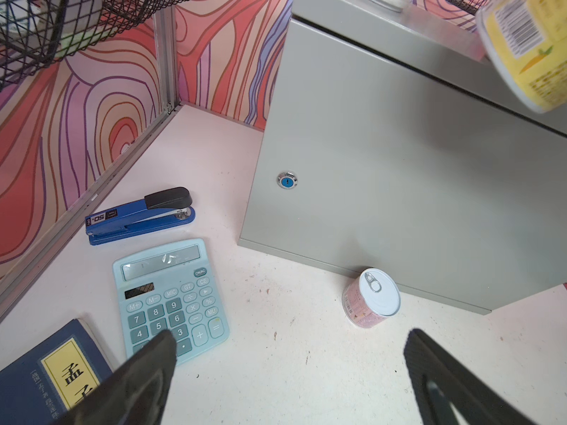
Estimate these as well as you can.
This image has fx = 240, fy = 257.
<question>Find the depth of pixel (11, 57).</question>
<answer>17.7 cm</answer>
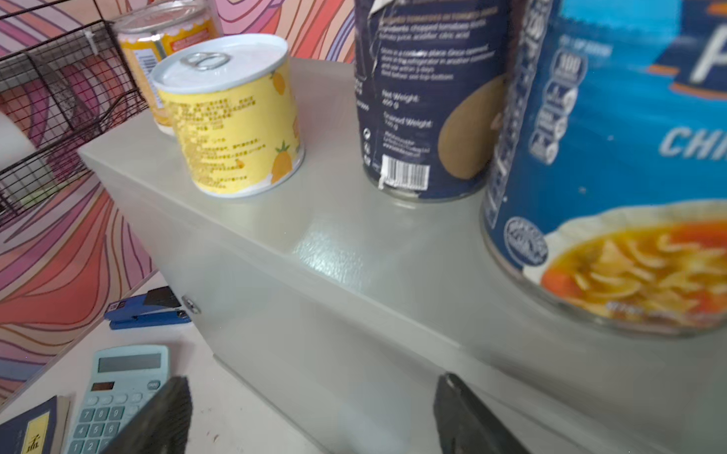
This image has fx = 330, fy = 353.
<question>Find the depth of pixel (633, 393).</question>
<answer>11.5 cm</answer>
